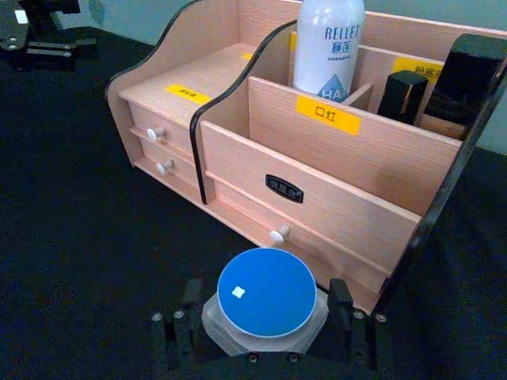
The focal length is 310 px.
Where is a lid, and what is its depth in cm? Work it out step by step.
Position in the image: (266, 293)
Opposite edges: (217, 292), (315, 292)
Apparent span = 315 - 217 = 98 px
Actual span: about 5.2 cm
Depth = focal length * actual span / apparent span = 310 * 5.2 / 98 = 16.4 cm
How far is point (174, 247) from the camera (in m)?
0.258
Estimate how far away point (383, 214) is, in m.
0.165
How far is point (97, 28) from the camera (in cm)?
73.1
